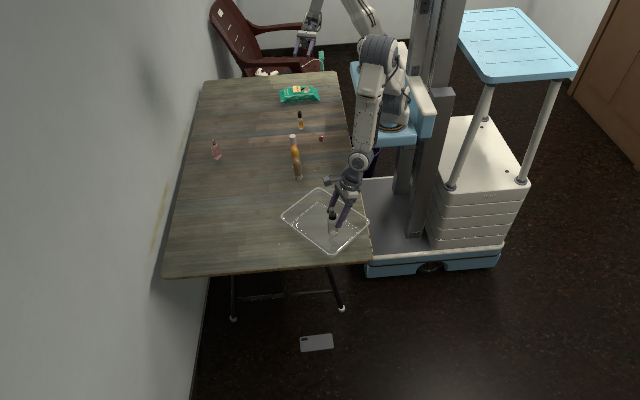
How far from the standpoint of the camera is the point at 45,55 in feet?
2.94

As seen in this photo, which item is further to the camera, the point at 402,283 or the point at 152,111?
the point at 402,283

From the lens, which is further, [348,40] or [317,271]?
[348,40]

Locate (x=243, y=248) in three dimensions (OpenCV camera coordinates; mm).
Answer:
(-262, 166, 1364)

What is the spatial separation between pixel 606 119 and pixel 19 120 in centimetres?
329.9

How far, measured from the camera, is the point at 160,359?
1.41 meters

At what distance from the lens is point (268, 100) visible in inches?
77.40

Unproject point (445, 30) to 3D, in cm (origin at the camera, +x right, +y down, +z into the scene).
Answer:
(40.1, -54.1, 127.1)

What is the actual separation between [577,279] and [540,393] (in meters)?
0.67

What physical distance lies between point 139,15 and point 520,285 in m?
2.08

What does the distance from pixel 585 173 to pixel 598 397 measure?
1435mm

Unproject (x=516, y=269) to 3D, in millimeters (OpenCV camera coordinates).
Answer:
(1034, 366, 2096)

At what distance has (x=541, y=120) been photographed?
1429 mm

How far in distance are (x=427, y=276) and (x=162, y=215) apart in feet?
4.40

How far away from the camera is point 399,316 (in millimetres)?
1945

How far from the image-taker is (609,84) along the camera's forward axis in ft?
8.92

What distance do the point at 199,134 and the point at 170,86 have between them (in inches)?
9.31

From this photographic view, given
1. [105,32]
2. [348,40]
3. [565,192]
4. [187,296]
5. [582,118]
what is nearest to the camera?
[105,32]

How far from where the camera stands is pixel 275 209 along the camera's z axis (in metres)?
1.48

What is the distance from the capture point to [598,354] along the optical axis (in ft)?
5.86

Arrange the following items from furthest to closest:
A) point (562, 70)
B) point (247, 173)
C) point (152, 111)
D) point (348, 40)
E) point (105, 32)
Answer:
point (348, 40) > point (247, 173) > point (152, 111) > point (562, 70) > point (105, 32)

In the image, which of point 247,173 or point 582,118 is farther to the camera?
point 582,118

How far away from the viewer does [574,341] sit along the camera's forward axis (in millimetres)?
1829
